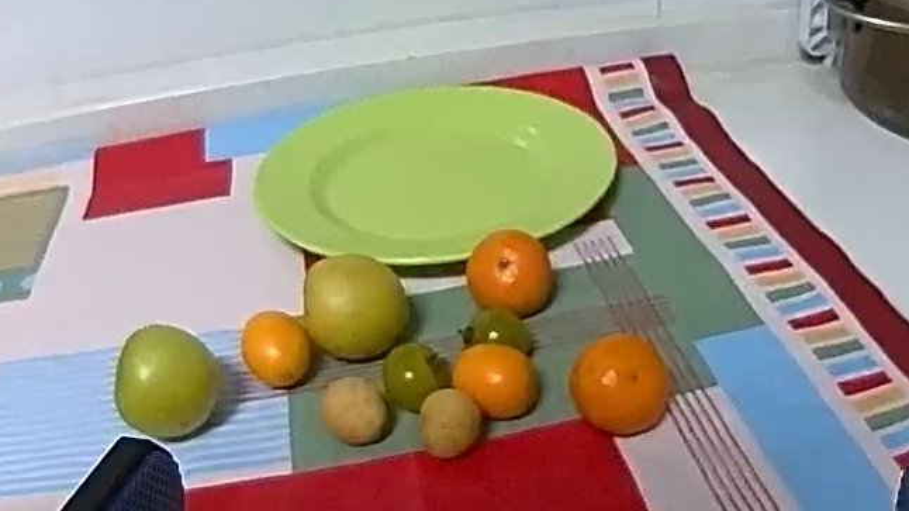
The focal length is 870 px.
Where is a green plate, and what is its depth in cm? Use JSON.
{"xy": [400, 178], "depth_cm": 54.3}
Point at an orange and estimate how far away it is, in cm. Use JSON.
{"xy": [618, 382], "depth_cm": 33.8}
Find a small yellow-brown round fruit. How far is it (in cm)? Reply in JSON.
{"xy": [353, 407], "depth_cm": 34.2}
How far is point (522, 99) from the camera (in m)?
0.605
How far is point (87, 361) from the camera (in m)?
0.394
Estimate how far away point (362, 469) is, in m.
0.337
